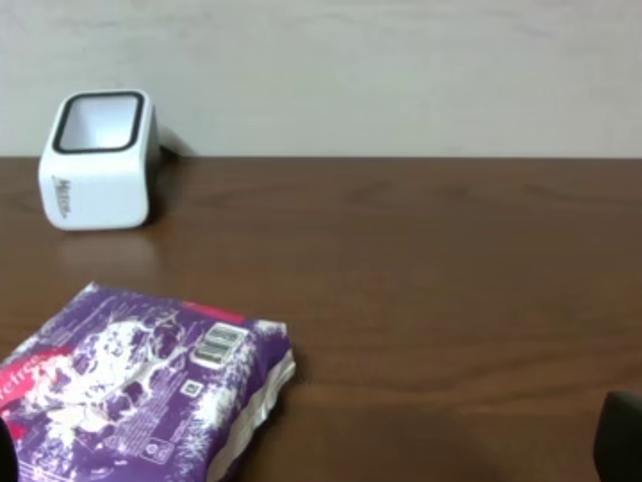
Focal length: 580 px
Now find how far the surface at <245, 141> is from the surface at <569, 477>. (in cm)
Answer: 43.4 cm
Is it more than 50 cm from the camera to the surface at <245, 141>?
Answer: yes
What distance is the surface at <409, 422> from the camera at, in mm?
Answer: 307 mm
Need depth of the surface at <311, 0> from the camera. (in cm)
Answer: 52.5 cm
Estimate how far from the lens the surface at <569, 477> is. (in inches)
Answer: 11.0 in
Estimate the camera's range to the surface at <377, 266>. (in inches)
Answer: 17.0 in
